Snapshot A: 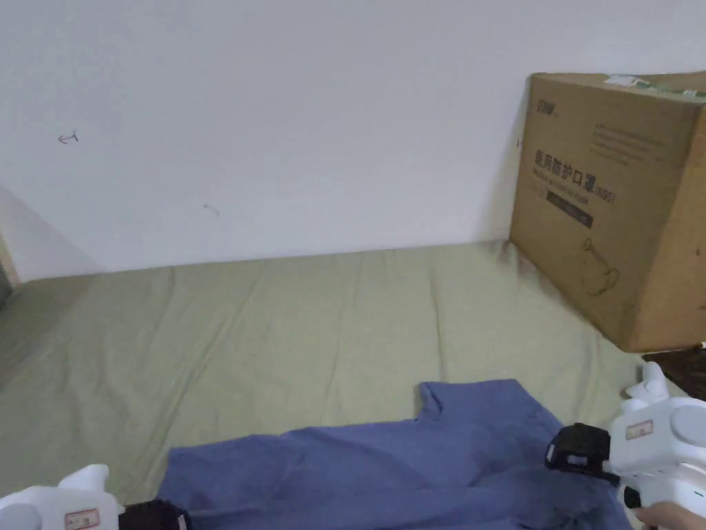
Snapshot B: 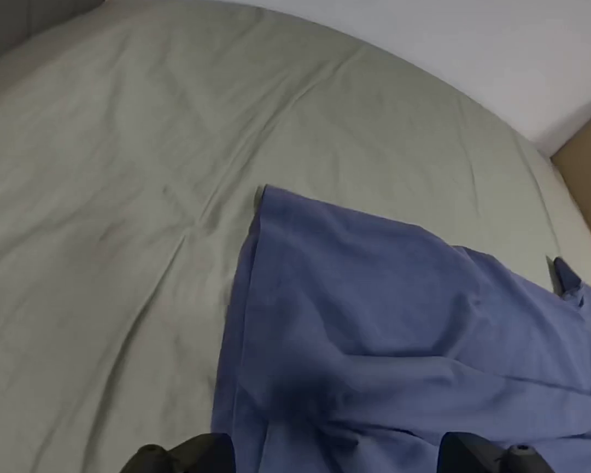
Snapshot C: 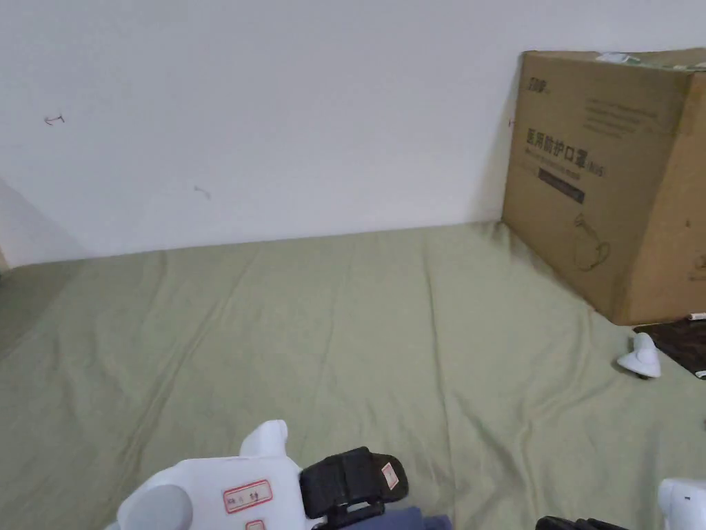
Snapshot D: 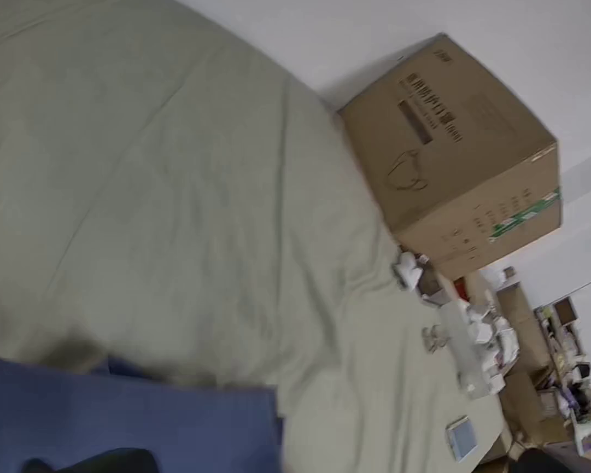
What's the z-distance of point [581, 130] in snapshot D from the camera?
about 1.253 m
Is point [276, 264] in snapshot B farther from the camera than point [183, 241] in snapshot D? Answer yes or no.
no
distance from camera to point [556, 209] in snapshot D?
about 0.774 m
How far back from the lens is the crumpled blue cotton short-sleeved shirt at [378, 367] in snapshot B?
about 0.172 m
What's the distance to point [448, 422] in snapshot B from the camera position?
about 0.163 m
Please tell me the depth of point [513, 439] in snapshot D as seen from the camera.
about 0.951 m
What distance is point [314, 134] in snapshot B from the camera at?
about 0.321 m
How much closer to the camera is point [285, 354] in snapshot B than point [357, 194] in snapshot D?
0.580 m
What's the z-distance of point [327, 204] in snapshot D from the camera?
about 0.580 m
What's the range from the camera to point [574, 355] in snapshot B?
about 0.253 m
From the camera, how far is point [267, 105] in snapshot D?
about 0.646 m
